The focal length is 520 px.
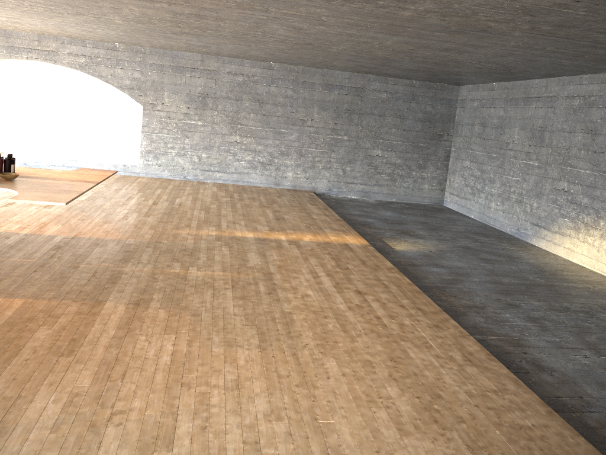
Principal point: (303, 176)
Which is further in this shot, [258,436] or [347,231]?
[347,231]

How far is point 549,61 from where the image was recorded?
257 inches

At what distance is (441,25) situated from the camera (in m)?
4.99

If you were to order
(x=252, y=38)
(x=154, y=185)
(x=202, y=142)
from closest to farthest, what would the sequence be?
(x=252, y=38) < (x=154, y=185) < (x=202, y=142)

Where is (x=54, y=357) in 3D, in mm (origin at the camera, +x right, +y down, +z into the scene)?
(-1422, 1035, 2992)

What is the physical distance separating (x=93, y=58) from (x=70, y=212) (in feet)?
14.4

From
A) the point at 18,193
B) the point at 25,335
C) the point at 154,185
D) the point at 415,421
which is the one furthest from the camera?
the point at 154,185

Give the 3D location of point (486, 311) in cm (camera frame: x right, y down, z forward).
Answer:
(169, 124, 482)

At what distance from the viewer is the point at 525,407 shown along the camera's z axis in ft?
9.85

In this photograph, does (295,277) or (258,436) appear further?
(295,277)

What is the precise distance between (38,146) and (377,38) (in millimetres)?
7452

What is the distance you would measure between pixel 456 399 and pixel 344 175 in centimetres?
812

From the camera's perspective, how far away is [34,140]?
10.3m

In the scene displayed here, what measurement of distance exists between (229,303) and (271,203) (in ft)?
15.7

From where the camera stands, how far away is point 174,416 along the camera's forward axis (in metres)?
2.55

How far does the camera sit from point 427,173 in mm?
11316

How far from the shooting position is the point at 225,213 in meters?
7.60

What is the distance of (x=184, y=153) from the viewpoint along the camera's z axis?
34.3 ft

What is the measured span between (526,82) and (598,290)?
403 cm

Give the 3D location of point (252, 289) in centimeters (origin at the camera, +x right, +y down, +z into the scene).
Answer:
(-43, 97, 449)

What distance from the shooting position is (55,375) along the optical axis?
9.21 ft

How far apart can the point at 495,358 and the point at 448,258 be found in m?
3.11

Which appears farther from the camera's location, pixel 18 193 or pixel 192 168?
pixel 192 168
